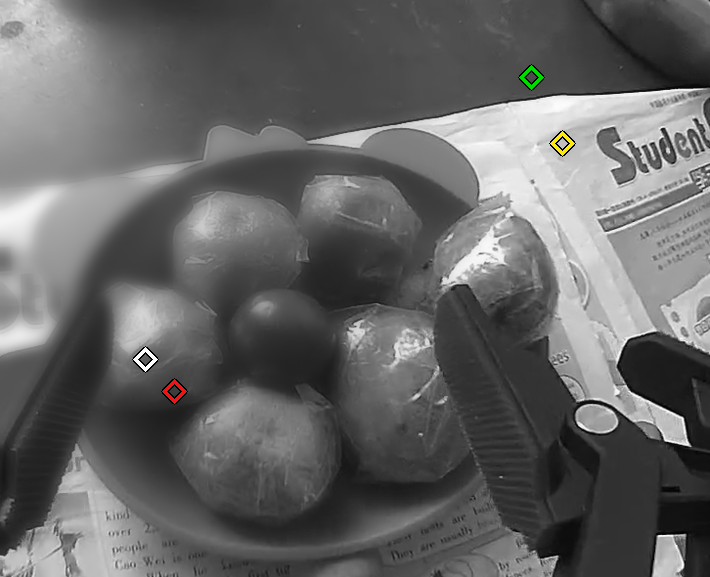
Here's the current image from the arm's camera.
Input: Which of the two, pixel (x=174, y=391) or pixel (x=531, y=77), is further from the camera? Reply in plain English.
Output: Looking at pixel (x=174, y=391) and pixel (x=531, y=77), the one further back is pixel (x=531, y=77).
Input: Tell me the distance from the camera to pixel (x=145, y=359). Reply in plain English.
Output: In camera coordinates, pixel (x=145, y=359) has a depth of 15.3 centimeters.
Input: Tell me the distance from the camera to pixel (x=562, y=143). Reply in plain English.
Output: From the look of it, pixel (x=562, y=143) is 28.0 centimeters from the camera.
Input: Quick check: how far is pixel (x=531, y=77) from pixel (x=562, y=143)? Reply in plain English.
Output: The straight-line distance between pixel (x=531, y=77) and pixel (x=562, y=143) is 5.1 centimeters.
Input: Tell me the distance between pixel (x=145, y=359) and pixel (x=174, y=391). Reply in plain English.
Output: The estimated distance from pixel (x=174, y=391) to pixel (x=145, y=359) is 1.2 centimeters.
